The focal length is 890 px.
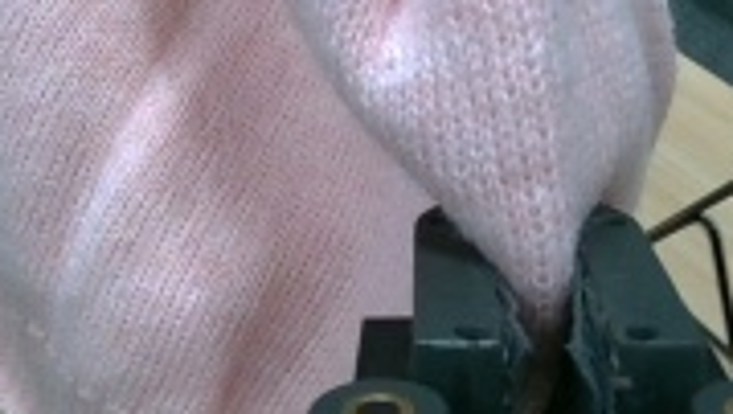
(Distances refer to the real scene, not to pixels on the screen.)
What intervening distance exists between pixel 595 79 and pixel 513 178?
0.051 ft

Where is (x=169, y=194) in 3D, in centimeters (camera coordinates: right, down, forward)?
(-3.4, -0.2, 15.9)

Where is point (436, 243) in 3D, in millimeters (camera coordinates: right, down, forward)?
(8, 4, 99)

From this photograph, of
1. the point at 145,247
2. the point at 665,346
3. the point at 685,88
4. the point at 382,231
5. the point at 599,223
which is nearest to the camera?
the point at 665,346

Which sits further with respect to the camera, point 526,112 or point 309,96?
point 309,96

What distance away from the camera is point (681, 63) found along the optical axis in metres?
0.549

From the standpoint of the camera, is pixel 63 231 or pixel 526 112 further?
pixel 63 231

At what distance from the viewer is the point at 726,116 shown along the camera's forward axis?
51.4 centimetres

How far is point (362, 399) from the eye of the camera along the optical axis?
73mm

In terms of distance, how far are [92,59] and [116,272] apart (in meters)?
0.037

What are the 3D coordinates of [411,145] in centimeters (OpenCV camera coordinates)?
(0.5, -0.6, 9.3)

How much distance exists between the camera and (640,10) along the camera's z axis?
0.106 meters

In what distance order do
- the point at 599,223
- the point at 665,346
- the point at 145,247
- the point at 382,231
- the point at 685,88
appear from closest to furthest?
the point at 665,346 < the point at 599,223 < the point at 382,231 < the point at 145,247 < the point at 685,88

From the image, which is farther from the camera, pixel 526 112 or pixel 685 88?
pixel 685 88

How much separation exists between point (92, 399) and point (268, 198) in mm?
55

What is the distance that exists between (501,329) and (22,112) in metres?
0.107

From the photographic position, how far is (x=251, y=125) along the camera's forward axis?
154 mm

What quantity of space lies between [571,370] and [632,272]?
1.2 cm

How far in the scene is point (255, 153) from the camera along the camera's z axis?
0.154m

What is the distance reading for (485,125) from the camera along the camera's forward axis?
0.299 feet

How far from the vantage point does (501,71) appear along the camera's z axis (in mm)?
90

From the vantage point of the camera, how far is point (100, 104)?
0.521ft

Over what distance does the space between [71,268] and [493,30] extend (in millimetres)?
105
